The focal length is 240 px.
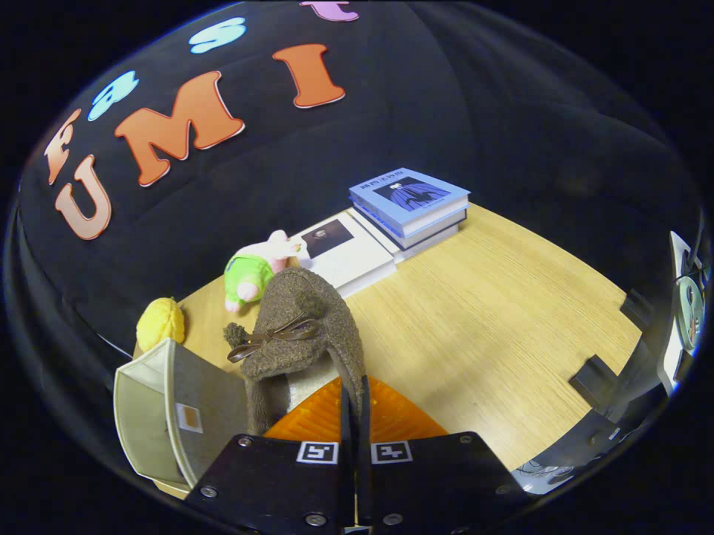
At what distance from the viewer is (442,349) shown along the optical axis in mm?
295

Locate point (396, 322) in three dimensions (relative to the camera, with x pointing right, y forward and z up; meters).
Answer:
(0.060, 0.358, -0.095)

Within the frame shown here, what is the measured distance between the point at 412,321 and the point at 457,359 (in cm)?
9.8

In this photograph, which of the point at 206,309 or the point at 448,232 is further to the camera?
the point at 206,309

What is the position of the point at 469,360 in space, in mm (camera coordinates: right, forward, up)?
(146, 269, -135)

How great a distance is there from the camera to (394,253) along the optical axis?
0.44 meters

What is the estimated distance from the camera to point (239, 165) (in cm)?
58.0

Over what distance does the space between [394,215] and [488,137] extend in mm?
680

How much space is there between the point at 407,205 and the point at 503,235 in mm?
213

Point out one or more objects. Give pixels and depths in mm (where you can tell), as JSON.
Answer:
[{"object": "wooden table", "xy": [506, 334], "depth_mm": 276}, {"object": "yellow ball-like toy", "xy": [161, 322], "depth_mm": 430}, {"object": "fuzzy brown shoe", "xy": [301, 328], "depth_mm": 145}, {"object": "white book", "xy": [341, 253], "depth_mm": 489}, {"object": "storage box", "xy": [172, 416]}]

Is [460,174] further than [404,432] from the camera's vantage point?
Yes

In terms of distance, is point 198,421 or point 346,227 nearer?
point 198,421

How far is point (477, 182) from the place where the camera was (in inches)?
34.00

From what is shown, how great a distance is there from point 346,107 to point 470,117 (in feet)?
1.55

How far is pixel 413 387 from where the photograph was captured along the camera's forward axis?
0.27 metres

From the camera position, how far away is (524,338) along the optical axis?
10.26 inches

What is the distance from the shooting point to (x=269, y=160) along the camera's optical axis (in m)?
0.61

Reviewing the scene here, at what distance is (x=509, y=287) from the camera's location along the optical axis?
13.15 inches
